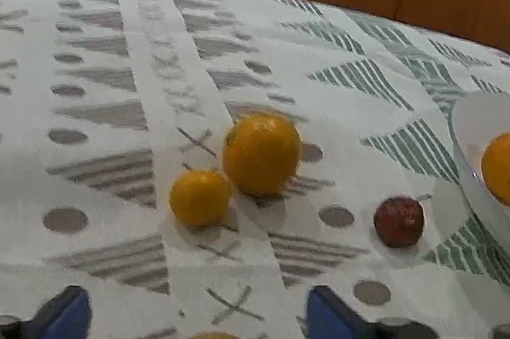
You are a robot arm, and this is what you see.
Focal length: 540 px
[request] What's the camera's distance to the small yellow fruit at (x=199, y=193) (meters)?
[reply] The small yellow fruit at (x=199, y=193) sits about 0.220m away.
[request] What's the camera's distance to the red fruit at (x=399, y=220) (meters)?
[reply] The red fruit at (x=399, y=220) sits about 0.235m away.
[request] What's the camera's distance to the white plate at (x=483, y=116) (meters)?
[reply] The white plate at (x=483, y=116) sits about 0.310m away.
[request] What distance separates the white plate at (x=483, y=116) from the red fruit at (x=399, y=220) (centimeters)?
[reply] Estimated: 13.1cm.
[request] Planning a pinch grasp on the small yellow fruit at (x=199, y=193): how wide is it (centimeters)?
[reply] The small yellow fruit at (x=199, y=193): about 2.5cm.
